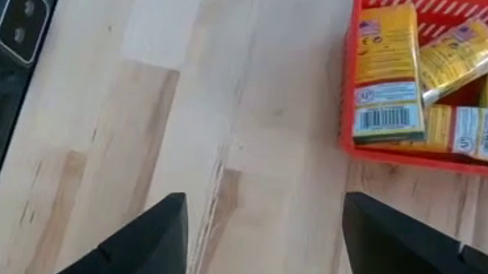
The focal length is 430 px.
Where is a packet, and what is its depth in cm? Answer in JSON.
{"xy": [387, 90], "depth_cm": 23.7}
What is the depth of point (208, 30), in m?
0.297
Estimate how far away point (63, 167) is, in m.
0.273
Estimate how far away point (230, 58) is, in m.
0.295
